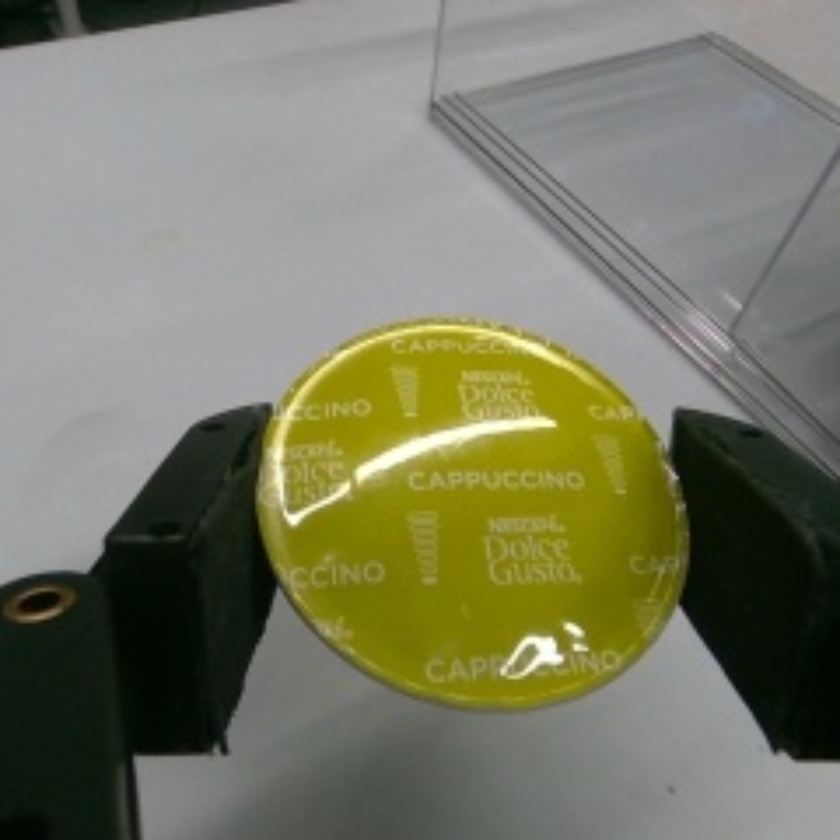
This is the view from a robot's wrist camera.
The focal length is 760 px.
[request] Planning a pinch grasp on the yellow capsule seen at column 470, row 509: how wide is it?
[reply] Just about 51 mm.
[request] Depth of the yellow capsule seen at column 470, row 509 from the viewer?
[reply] It's roughly 91 mm from the lens.
